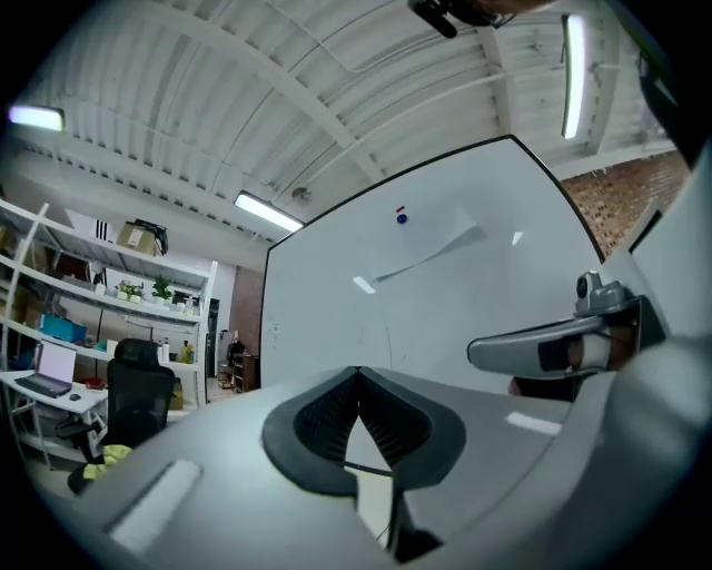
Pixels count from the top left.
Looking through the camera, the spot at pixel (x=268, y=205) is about 144.6 cm away.
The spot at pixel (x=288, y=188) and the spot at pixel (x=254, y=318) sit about 465.8 cm from each other.
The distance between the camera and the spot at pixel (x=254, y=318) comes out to 492.2 cm.
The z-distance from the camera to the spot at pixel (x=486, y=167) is 35.8 cm.
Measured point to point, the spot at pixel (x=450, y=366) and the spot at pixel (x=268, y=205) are 182.8 cm apart.
